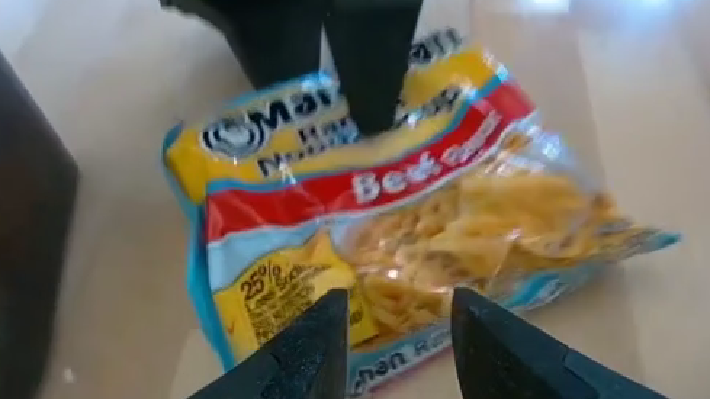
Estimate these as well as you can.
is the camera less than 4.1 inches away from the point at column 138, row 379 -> no
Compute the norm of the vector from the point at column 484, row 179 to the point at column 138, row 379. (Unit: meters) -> approximately 0.125 meters
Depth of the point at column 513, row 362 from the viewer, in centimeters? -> approximately 7.1 centimeters
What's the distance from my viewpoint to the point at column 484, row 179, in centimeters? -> approximately 14.2 centimeters
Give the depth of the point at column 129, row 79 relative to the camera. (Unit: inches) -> approximately 9.1 inches
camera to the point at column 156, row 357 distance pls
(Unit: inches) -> approximately 5.9 inches
